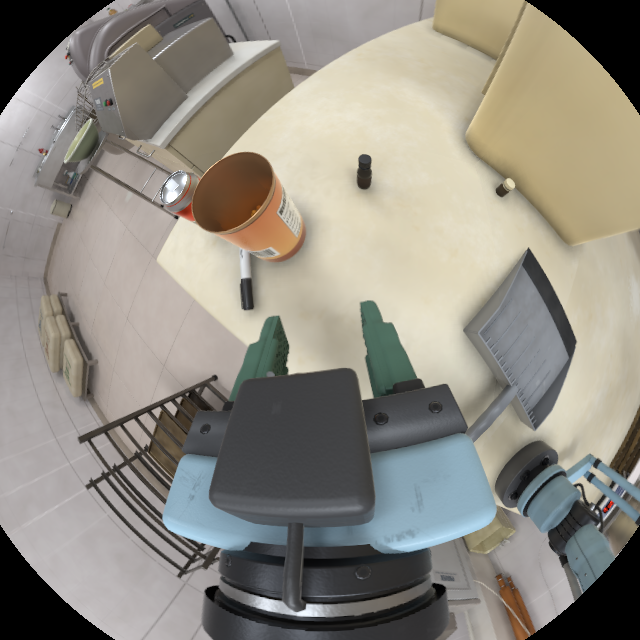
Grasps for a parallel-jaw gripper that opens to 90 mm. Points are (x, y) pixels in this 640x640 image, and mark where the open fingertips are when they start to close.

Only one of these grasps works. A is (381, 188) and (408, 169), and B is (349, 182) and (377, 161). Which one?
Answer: B

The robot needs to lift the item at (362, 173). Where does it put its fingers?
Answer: [[349, 171], [379, 173]]

